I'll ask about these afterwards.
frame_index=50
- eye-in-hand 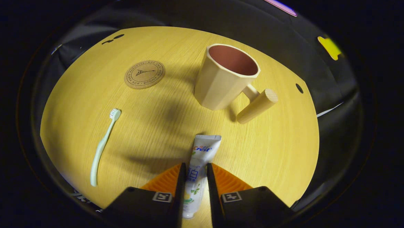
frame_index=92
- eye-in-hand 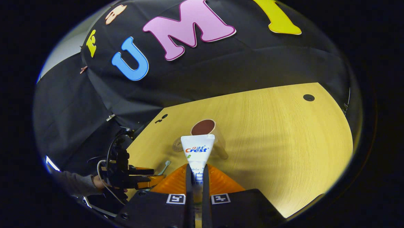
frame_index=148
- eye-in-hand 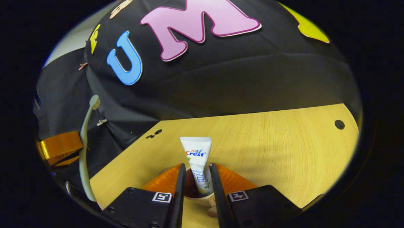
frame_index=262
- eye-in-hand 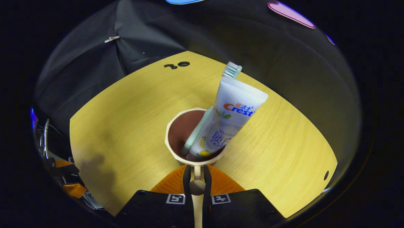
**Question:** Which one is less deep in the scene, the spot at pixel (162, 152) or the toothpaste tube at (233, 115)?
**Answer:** The nearer one is the toothpaste tube at (233, 115).

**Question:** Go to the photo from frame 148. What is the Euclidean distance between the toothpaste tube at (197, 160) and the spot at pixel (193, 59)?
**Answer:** Around 0.336 m.

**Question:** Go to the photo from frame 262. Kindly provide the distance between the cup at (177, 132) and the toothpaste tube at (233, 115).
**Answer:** roughly 0.084 m

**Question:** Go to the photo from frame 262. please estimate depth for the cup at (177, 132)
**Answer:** 0.140 m, roughly.

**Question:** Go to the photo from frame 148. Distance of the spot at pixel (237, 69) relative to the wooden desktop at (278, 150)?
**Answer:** 0.278 m or so.

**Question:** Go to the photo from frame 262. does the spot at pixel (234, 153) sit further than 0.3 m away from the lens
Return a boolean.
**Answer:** false

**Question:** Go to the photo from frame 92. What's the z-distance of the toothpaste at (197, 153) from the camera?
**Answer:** About 0.142 m.

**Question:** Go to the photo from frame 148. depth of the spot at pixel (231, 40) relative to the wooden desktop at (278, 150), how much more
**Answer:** by 0.039 m

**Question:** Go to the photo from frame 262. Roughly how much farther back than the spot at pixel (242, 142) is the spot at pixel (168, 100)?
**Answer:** By about 0.079 m.

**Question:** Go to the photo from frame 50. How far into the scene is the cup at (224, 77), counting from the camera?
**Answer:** About 0.109 m.

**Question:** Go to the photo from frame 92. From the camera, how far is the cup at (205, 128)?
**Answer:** Estimated at 0.301 m.

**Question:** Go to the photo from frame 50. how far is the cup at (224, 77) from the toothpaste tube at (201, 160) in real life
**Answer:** Just about 0.115 m.

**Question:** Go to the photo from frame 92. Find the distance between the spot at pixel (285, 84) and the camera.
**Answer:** Depth: 0.409 m.

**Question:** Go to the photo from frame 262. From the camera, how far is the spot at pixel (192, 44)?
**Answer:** Roughly 0.445 m from the viewpoint.

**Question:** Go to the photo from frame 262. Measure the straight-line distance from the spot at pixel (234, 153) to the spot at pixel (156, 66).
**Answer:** Around 0.516 m, point to point.

